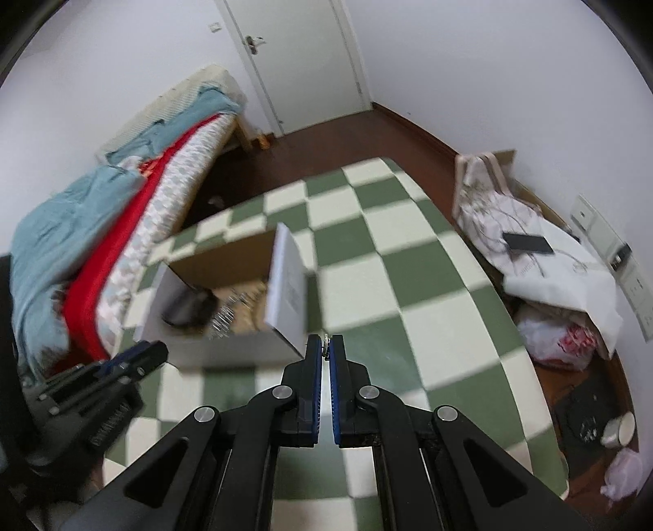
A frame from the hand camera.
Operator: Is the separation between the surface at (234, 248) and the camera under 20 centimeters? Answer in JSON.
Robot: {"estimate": false}
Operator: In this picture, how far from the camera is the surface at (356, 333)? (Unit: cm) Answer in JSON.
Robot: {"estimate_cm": 23.3}
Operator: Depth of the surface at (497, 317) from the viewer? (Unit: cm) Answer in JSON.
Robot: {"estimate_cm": 19.7}
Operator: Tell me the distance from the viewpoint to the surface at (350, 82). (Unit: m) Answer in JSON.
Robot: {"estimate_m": 1.696}
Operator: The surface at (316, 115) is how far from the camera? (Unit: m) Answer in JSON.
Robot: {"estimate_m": 1.924}
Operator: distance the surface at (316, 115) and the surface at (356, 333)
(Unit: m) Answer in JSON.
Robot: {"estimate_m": 2.262}
